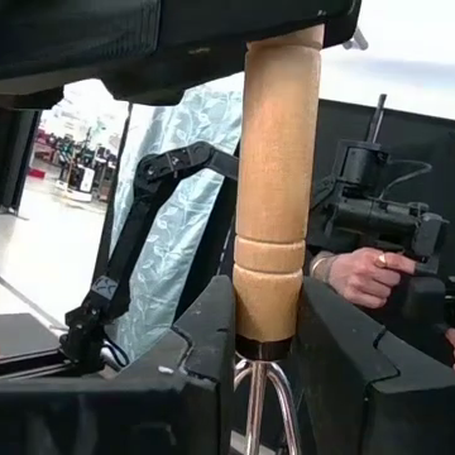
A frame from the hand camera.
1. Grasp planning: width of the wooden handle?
16 mm.
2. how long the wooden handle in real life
69 mm.
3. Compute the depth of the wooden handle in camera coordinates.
88 mm.
